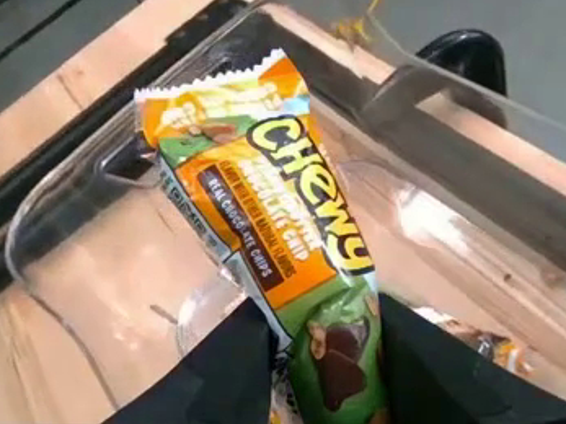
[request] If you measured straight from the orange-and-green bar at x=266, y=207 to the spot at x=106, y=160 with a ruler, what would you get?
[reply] approximately 29.0 centimetres
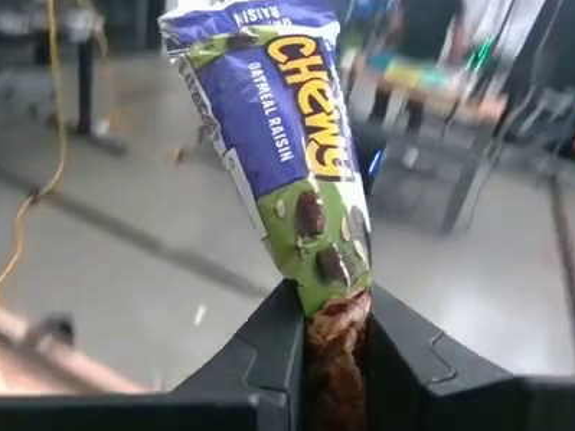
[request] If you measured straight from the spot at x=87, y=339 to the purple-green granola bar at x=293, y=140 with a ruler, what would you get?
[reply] approximately 186.6 centimetres
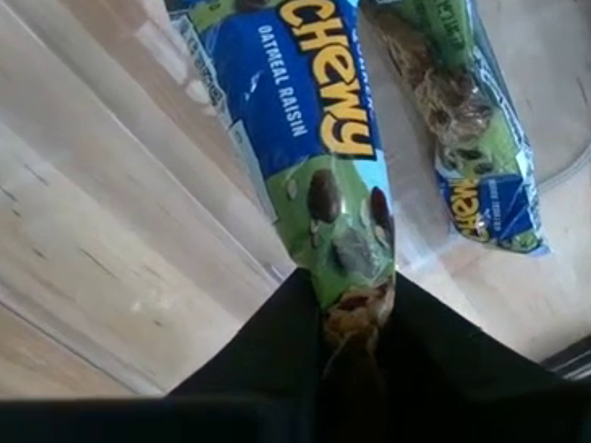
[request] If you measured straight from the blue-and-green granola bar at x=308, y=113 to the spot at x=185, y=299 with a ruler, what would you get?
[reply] approximately 15.4 centimetres
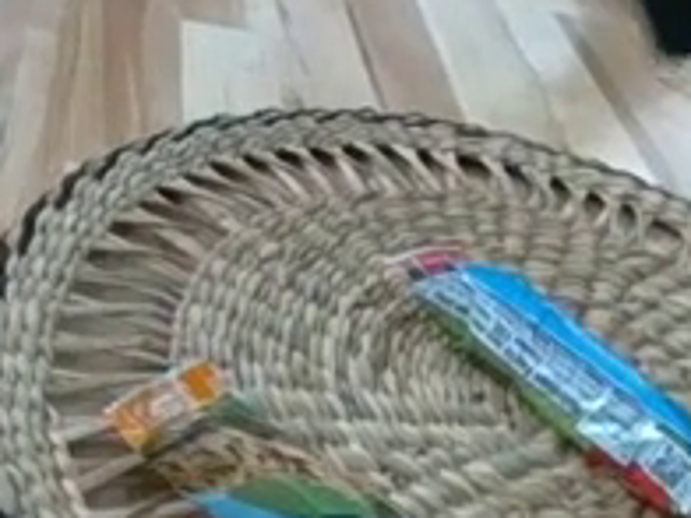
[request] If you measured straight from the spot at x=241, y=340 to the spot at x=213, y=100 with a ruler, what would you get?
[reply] approximately 16.5 centimetres
